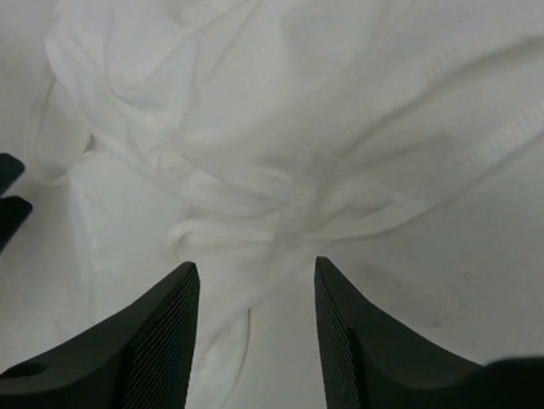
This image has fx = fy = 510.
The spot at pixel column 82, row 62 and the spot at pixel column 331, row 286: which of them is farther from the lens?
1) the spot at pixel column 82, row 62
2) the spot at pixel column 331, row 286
1)
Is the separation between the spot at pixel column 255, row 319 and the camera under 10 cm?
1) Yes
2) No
2)
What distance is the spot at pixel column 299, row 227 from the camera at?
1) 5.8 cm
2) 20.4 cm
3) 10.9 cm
2)
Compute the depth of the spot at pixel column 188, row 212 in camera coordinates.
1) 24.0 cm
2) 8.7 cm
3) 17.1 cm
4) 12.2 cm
1)
